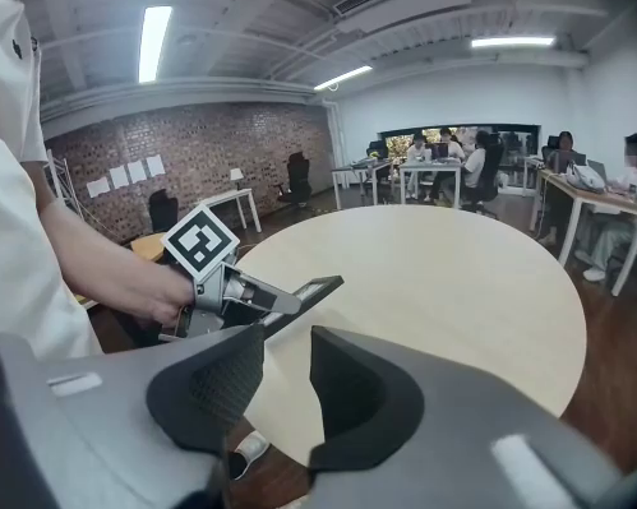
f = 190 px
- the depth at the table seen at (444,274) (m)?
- The table seen at (444,274) sits about 0.401 meters away.
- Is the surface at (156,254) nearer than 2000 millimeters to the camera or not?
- Yes
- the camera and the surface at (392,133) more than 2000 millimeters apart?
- Yes
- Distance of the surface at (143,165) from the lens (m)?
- 1.607 meters from the camera.
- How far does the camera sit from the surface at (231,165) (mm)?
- 2532 millimeters, roughly.
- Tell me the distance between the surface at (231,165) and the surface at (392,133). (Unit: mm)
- roughly 3180 millimeters
